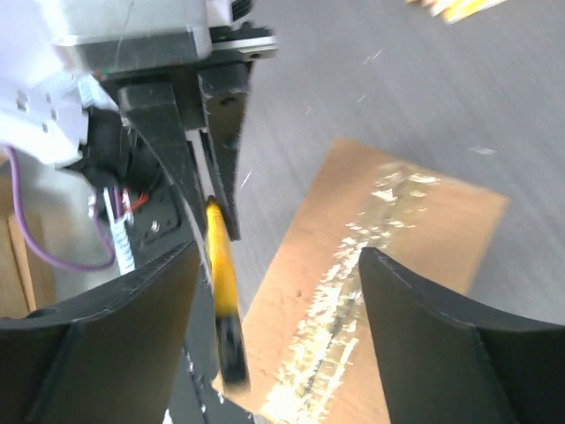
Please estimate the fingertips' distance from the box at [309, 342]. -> 188 mm in a straight line.
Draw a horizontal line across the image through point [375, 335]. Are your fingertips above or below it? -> In the image, the fingertips are above point [375, 335].
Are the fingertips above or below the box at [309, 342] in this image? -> In the image, the fingertips are above the box at [309, 342].
